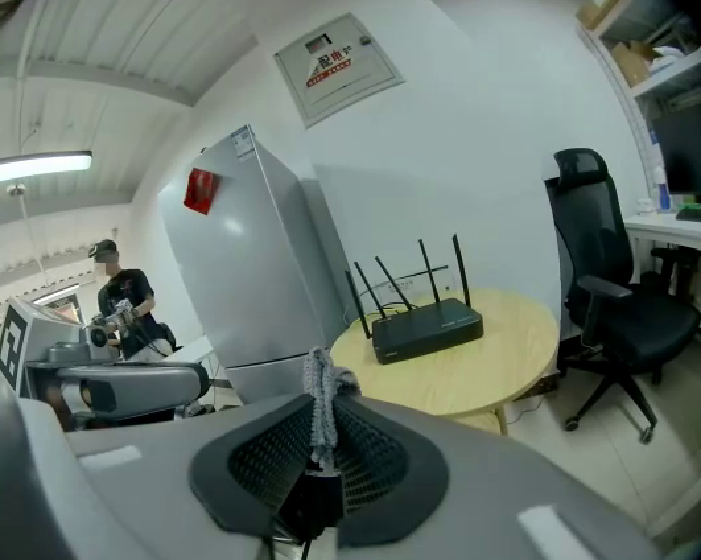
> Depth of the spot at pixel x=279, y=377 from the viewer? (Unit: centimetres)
approx. 67.8 centimetres
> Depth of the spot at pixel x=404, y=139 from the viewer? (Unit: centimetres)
approx. 70.3 centimetres
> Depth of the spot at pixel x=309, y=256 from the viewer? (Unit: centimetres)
approx. 77.6 centimetres
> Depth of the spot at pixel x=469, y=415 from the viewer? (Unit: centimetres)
approx. 23.0 centimetres
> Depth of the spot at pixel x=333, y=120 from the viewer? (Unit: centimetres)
approx. 75.0 centimetres
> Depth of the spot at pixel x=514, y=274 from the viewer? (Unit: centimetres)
approx. 70.3 centimetres
